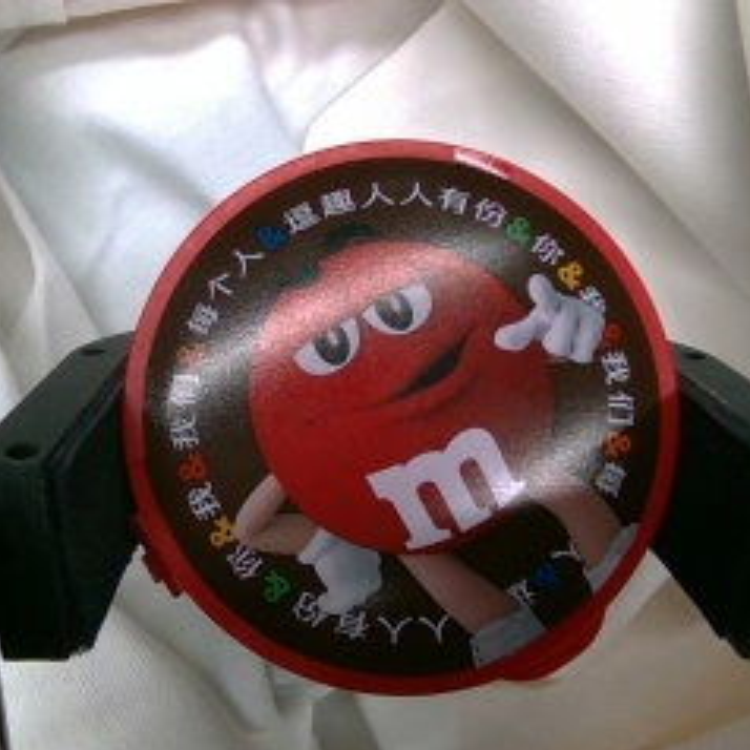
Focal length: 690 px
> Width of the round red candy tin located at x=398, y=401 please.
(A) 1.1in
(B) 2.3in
(B) 2.3in
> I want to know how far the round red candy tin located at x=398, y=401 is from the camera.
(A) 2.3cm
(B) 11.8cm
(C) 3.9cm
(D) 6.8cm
(D) 6.8cm
